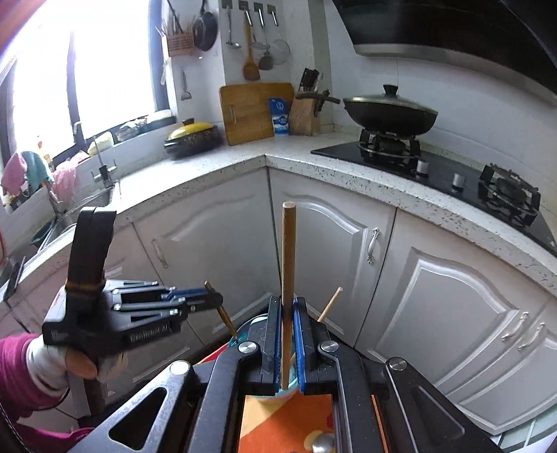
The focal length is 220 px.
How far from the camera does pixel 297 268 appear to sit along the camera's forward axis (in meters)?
0.869

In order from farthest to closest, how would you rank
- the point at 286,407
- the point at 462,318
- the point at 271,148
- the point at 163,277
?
1. the point at 271,148
2. the point at 163,277
3. the point at 462,318
4. the point at 286,407

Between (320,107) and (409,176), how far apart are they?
2.077ft

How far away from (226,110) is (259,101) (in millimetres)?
167

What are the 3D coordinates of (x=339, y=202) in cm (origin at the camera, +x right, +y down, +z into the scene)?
(15.9, -6.5, 56.1)

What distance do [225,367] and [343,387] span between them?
0.136 ft

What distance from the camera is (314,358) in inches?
2.78

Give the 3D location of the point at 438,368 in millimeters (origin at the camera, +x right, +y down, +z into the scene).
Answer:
(515, 435, 446)

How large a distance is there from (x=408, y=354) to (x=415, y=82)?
1060 mm

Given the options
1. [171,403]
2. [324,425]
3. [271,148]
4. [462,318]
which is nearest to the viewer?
[171,403]

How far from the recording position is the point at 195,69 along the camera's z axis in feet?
2.787

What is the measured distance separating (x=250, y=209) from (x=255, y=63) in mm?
714

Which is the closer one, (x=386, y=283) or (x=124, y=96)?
(x=386, y=283)

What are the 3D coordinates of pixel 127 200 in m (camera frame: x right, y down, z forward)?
(-0.425, -0.085, 0.510)

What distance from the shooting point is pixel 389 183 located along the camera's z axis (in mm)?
417

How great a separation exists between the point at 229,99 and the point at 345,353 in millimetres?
984

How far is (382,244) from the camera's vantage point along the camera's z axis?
501 mm

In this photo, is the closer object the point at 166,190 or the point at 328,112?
the point at 166,190

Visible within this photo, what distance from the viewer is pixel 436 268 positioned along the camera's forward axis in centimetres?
39.7

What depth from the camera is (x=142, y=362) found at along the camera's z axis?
0.628 metres

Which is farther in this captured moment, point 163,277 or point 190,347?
point 190,347

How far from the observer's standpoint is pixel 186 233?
62.5 cm

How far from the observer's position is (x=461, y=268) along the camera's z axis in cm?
34.2
